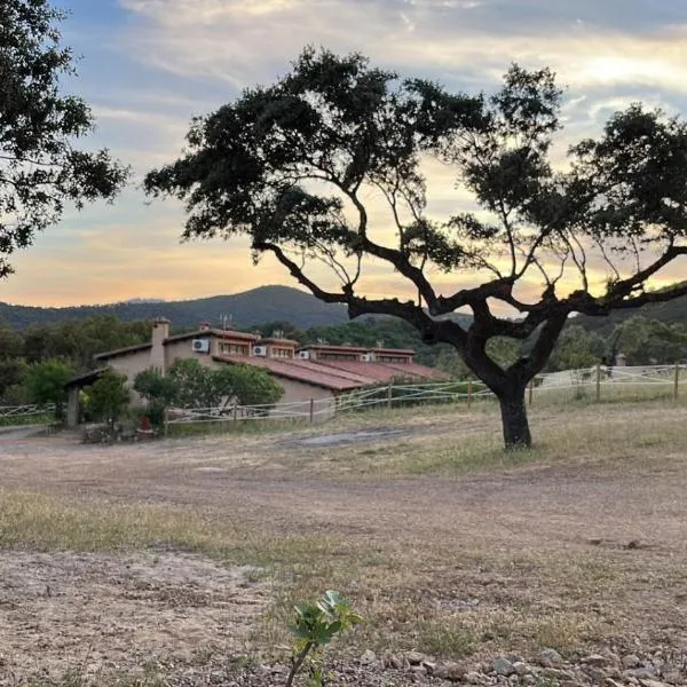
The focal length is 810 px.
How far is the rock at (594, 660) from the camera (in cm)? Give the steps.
Edge pixels: (583, 658), (606, 661)
Real span ~ 13.1 cm
Span in pixels = sqrt((606 - 583)**2 + (661 - 658)**2) = 23 px
Depth = focal length * real span / span in pixels = 810 * 13.1 / 23 = 461.3 cm
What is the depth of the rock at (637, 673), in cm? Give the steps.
Edge pixels: (623, 673), (654, 673)
Real span ~ 16.6 cm
Span in pixels = 654 - 623 = 31 px
Depth = focal length * real span / span in pixels = 810 * 16.6 / 31 = 433.7 cm
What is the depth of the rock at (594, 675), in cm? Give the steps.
Edge pixels: (581, 665), (607, 686)
Real span ~ 18.4 cm
Span in pixels = sqrt((607 - 581)**2 + (686 - 665)**2) = 33 px
Depth = focal length * real span / span in pixels = 810 * 18.4 / 33 = 451.6 cm
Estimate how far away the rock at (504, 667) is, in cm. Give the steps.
Edge pixels: (493, 666), (514, 666)
Real span ~ 11.3 cm
Span in pixels = 514 - 493 = 21 px
Depth = focal length * real span / span in pixels = 810 * 11.3 / 21 = 435.9 cm
